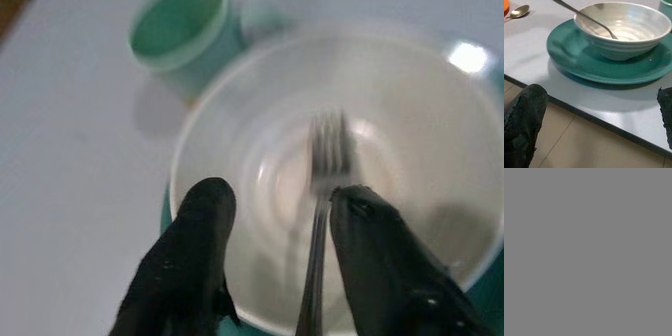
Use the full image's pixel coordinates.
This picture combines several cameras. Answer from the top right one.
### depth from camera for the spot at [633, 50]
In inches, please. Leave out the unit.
9.5

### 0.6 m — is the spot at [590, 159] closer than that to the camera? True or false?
false

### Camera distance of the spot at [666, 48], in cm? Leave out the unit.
27.7

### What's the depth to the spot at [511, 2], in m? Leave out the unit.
0.498

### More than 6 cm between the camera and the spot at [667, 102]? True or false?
true

